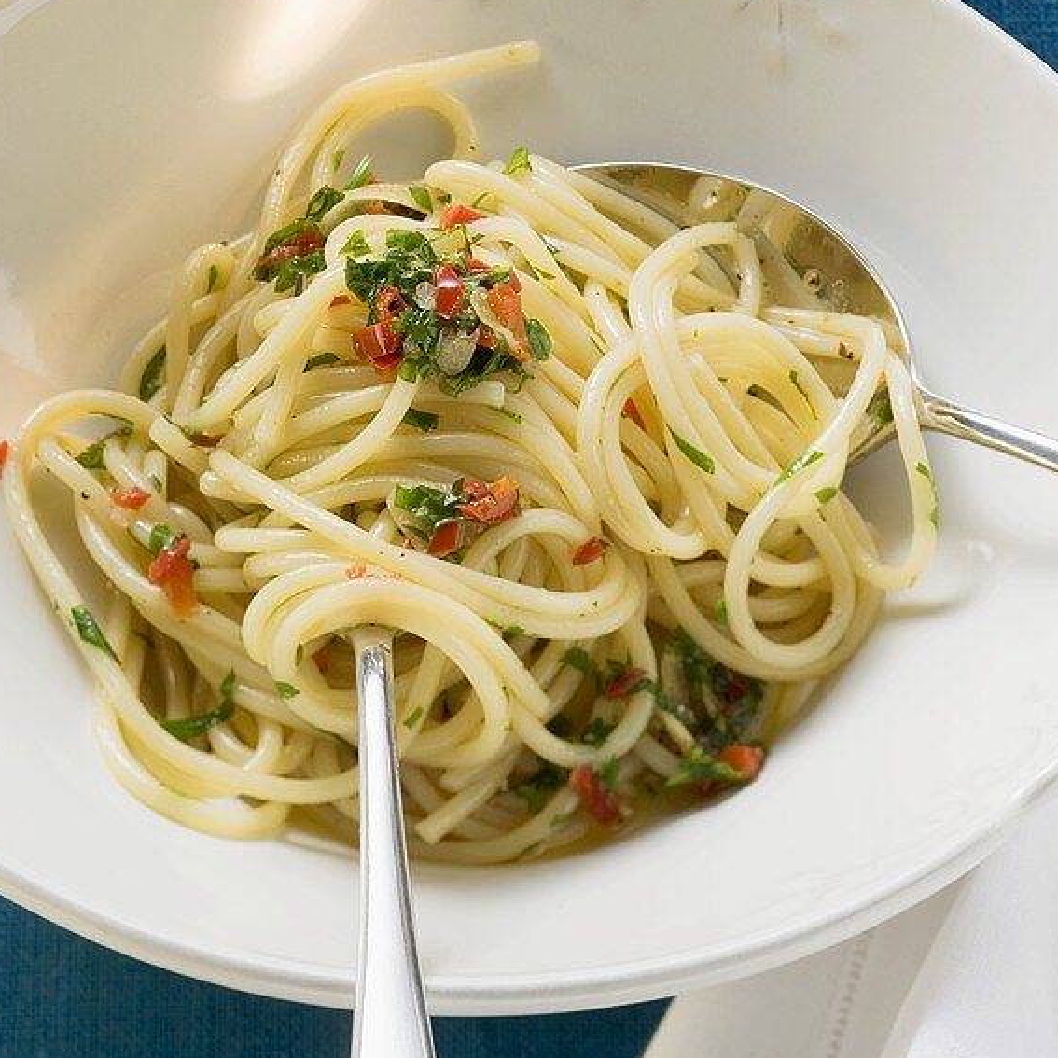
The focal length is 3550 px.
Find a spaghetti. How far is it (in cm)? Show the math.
Position in the image: (467, 495)
Opposite edges: (32, 553), (920, 437)
Span in pixels = √((920 - 32)² + (553 - 437)²) = 896 px
Actual span ≈ 15.5 cm
Depth = focal length · actual span / span in pixels = 3550 · 15.5 / 896 = 61.4 cm
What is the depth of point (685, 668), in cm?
61.5
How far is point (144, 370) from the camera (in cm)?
64.5
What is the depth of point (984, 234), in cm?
63.4
